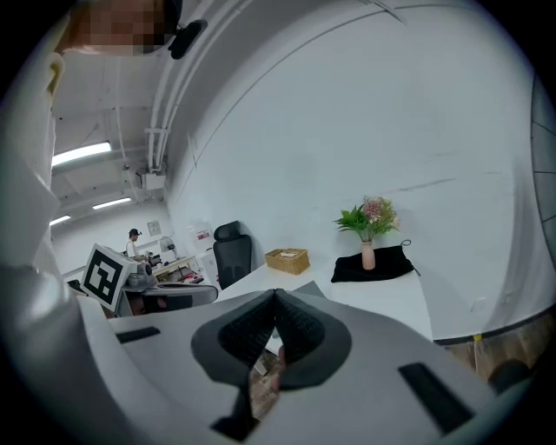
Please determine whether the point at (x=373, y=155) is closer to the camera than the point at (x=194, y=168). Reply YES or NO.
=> YES
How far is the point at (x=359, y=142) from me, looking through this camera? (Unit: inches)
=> 19.3 in
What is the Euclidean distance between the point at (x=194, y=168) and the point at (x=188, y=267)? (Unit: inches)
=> 137.9 in
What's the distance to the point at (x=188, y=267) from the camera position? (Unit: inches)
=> 145.9 in
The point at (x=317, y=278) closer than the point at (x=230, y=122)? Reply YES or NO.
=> YES
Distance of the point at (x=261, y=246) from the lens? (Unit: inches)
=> 43.2 in
